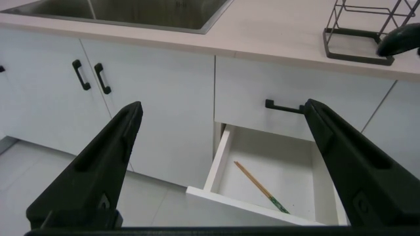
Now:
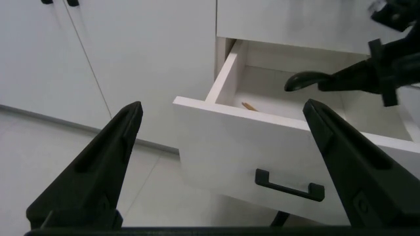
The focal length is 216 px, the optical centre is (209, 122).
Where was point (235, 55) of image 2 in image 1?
[228, 133]
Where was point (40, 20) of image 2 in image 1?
[78, 97]
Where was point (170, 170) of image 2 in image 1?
[177, 202]
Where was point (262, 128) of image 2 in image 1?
[243, 211]
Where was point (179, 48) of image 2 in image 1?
[186, 125]
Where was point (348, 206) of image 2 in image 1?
on the gripper
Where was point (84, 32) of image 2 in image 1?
[113, 108]
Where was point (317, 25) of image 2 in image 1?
[285, 123]
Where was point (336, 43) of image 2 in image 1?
[298, 134]
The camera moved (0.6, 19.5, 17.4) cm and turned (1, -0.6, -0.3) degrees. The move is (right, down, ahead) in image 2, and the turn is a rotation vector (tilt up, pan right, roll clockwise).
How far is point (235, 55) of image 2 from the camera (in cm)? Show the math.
Match in image 1: (228, 133)
Lens distortion: small
Without the rotation = (228, 133) rotated by (-1, 0.6, 0.3) degrees = (230, 137)
Shift in y = 137 − 55 = 82 px
Pixels from centre = 137 − 122 = 15 px
Depth = (focal length × move down − pixels from centre × move ahead) / shift = (216 × 19.5 − 15 × 17.4) / 82 = (4212 − 261) / 82 = 3951 / 82 = 48.2 cm
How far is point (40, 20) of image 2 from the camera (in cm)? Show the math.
Match in image 1: (78, 97)
Lens distortion: small
Without the rotation = (78, 97) rotated by (-1, 0.6, 0.3) degrees = (81, 100)
Shift in y = 100 − 20 = 80 px
Pixels from centre = 100 − 122 = -22 px
Depth = (focal length × move down − pixels from centre × move ahead) / shift = (216 × 19.5 − (-22) × 17.4) / 80 = (4212 − (-382.8)) / 80 = 4594.8 / 80 = 57.4 cm
